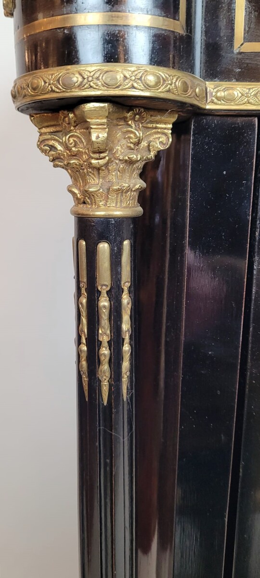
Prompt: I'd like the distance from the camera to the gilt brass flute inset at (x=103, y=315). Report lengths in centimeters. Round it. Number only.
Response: 41

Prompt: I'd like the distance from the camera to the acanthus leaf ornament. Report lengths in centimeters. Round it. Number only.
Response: 38

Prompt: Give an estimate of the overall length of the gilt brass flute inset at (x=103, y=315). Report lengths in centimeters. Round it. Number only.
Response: 12

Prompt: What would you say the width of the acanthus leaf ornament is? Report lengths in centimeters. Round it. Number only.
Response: 9

